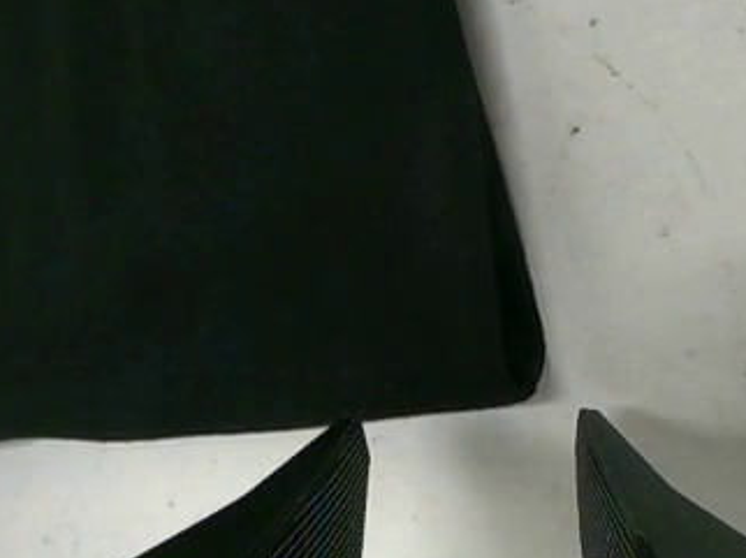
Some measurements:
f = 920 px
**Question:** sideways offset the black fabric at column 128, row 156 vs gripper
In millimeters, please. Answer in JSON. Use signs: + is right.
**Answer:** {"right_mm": -87}

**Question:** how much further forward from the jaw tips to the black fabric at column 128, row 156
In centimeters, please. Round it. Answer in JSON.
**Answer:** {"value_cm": 10}

